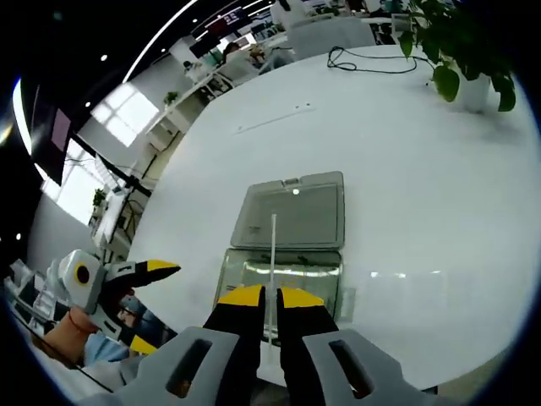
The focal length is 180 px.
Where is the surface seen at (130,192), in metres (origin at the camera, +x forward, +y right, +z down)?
(0.646, -0.656, -0.068)

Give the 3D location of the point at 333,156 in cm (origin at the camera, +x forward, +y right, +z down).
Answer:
(30.0, 11.2, -9.0)

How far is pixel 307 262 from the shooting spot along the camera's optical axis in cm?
22.7

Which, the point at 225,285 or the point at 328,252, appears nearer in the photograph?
the point at 328,252

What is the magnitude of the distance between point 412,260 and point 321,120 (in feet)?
1.117

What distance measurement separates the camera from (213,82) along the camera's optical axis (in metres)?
3.131

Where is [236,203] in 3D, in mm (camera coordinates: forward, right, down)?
(362, -71, -7)

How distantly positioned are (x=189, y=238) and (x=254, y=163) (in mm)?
232

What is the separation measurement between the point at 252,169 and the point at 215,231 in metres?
0.157

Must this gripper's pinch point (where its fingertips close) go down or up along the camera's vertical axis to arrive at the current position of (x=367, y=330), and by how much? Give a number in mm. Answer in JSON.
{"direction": "down", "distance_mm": 83}

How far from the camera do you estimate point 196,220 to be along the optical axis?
1.330 ft

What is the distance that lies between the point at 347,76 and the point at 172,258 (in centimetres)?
74.2

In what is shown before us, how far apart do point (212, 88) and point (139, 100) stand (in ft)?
8.710

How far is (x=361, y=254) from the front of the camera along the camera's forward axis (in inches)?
7.98

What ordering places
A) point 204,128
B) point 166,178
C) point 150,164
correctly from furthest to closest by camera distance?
point 150,164, point 204,128, point 166,178

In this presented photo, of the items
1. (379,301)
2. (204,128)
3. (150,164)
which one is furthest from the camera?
(150,164)

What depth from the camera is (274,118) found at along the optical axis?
46.8cm

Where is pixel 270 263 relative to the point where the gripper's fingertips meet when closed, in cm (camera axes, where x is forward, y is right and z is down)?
(13.1, -0.5, 2.2)

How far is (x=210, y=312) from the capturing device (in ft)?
0.857

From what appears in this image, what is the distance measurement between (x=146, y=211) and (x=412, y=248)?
2.795 feet

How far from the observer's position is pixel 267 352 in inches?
7.38

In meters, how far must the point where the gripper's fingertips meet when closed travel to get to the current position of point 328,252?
0.087

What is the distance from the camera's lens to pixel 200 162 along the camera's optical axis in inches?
21.80

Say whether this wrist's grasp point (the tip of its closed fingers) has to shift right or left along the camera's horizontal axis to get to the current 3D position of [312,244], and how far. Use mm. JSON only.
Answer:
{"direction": "right", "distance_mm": 46}

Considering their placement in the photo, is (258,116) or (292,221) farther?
(258,116)

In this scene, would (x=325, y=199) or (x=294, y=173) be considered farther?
(x=294, y=173)

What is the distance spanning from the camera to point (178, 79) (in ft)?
14.022
